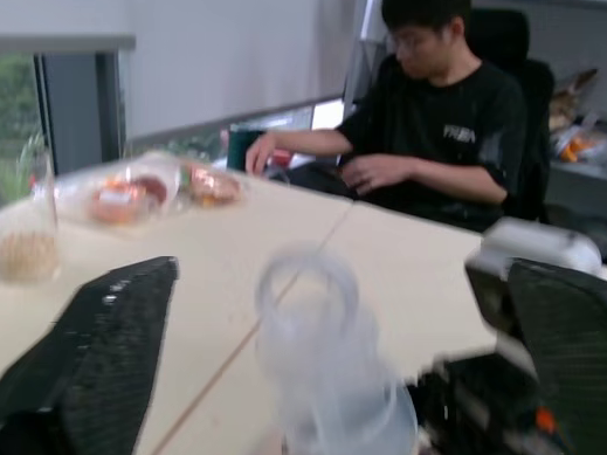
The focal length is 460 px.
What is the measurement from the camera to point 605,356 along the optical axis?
6.9 cm

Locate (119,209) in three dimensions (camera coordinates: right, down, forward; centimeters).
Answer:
(-21.4, -2.0, 53.6)

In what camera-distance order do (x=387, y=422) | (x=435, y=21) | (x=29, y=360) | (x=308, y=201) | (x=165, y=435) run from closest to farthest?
1. (x=29, y=360)
2. (x=387, y=422)
3. (x=165, y=435)
4. (x=308, y=201)
5. (x=435, y=21)

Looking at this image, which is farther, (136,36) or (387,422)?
(136,36)

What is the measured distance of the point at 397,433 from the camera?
0.456 feet

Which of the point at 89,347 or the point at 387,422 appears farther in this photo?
the point at 387,422

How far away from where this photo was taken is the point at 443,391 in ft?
0.639

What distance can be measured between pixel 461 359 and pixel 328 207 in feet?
1.745

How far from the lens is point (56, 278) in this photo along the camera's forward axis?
0.449 m

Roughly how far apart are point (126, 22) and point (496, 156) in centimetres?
80.9

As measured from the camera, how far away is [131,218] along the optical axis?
0.547m

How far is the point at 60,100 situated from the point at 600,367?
1.102 m

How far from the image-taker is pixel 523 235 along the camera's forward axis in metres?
0.182

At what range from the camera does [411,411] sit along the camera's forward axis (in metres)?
0.149

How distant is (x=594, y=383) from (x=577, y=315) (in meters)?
0.011

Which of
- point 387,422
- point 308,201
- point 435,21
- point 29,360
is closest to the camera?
point 29,360

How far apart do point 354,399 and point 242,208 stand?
0.543 metres

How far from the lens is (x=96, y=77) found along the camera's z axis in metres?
0.944

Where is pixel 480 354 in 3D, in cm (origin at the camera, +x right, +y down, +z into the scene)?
(7.8, 5.6, 20.3)

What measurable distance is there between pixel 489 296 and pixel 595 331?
0.126 metres

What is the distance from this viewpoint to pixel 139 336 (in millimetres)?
78

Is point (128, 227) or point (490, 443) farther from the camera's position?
point (128, 227)

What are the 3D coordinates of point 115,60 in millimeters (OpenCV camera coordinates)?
(-381, -339, 935)
